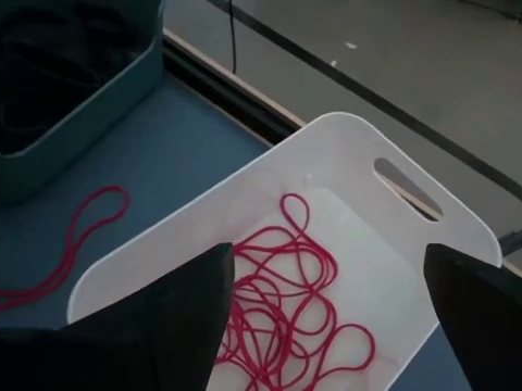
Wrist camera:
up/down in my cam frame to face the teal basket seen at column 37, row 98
up

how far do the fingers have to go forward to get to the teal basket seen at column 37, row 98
142 mm

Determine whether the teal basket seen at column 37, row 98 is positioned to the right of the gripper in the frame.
no

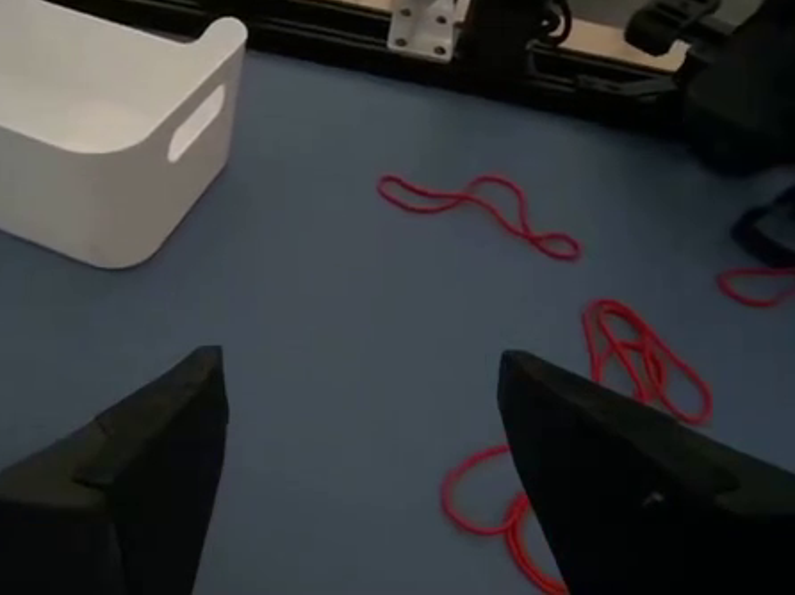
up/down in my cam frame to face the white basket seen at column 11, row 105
up

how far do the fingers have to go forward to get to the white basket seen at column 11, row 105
277 mm

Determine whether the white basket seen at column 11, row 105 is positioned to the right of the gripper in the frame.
no

